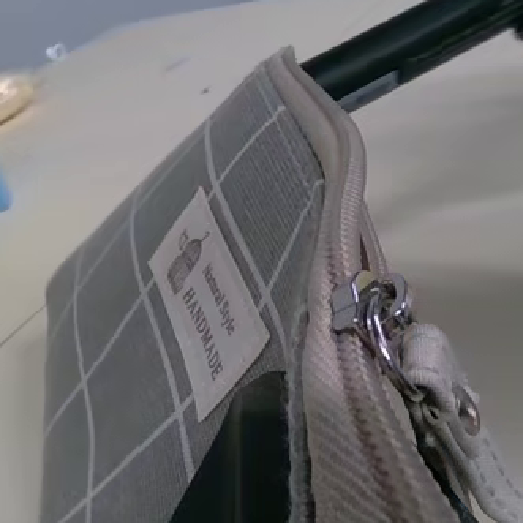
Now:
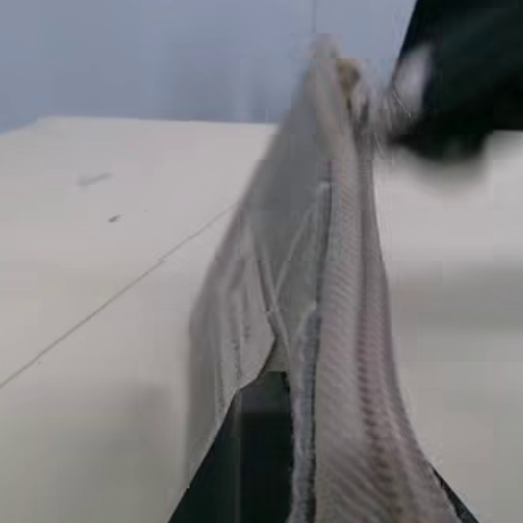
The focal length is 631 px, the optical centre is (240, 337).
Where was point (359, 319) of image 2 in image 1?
moved
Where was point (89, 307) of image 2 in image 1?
hidden
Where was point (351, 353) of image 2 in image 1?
moved
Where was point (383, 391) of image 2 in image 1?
on the gripper
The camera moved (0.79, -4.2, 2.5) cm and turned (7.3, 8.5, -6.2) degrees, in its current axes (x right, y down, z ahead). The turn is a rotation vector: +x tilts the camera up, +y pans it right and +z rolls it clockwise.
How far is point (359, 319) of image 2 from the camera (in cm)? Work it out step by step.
Same point in image 1: it moved, so can't triangulate
Estimated depth ~ 7.0 cm
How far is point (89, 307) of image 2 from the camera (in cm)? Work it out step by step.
Same point in image 1: hidden, so can't triangulate
Estimated depth ~ 34.0 cm
